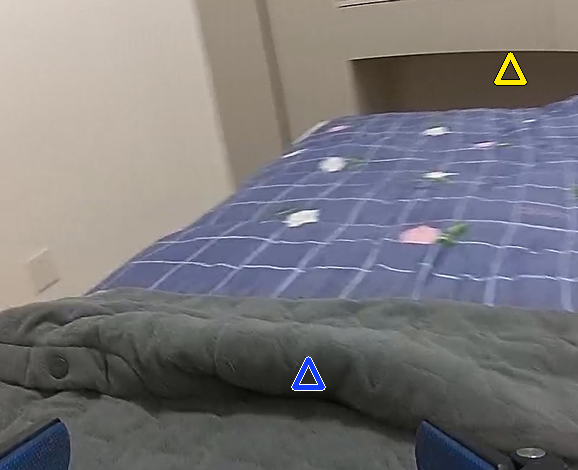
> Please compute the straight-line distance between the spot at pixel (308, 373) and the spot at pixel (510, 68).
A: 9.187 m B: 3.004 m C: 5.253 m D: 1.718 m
D
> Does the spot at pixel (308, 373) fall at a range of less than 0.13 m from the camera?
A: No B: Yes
A
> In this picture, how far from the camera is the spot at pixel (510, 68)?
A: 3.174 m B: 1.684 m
B
